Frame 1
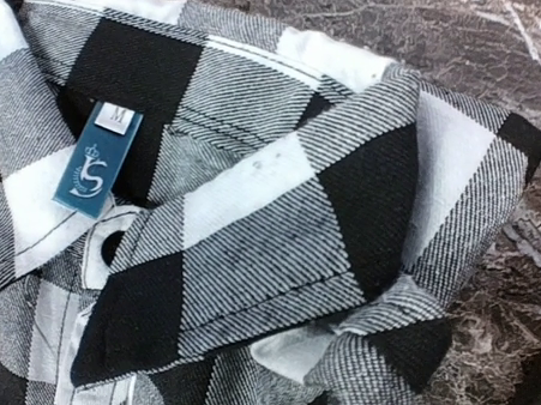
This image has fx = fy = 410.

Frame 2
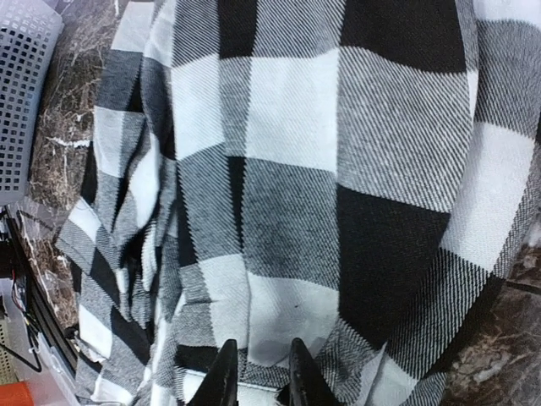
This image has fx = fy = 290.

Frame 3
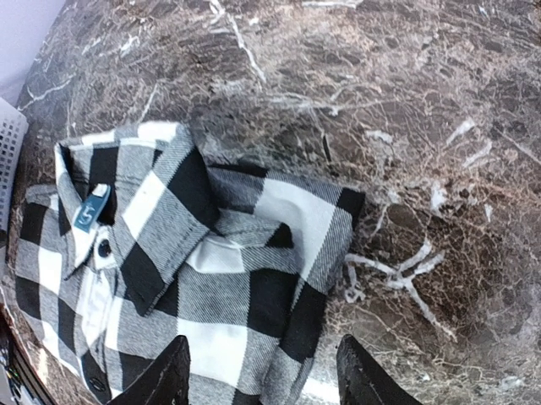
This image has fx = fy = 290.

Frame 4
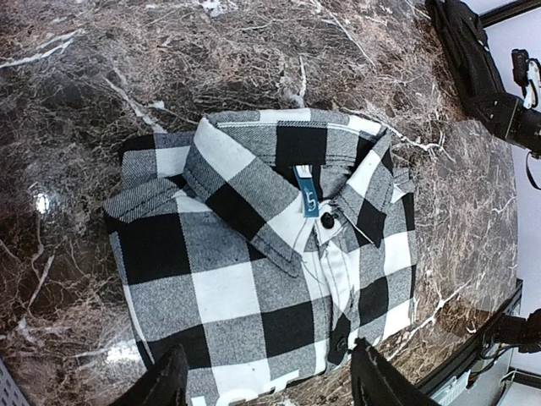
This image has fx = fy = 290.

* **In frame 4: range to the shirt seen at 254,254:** 179 mm
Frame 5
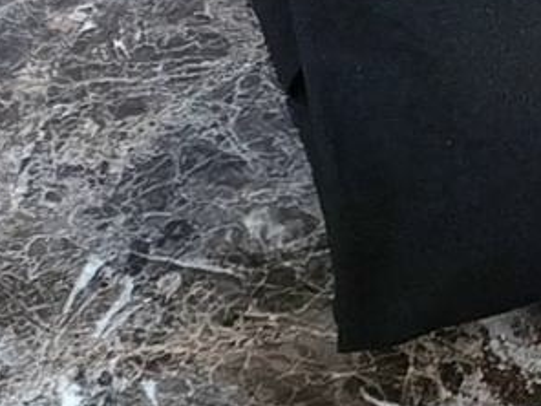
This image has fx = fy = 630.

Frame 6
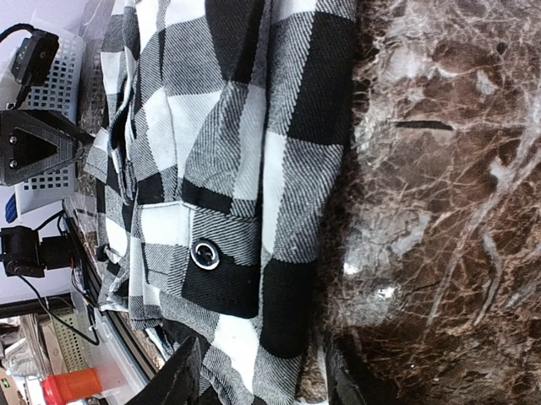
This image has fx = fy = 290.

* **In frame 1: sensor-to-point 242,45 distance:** 111 mm
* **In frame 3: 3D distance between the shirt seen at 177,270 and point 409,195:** 125 mm
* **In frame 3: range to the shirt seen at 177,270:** 133 mm
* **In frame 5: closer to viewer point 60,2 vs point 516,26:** point 516,26
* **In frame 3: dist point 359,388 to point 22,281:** 283 mm
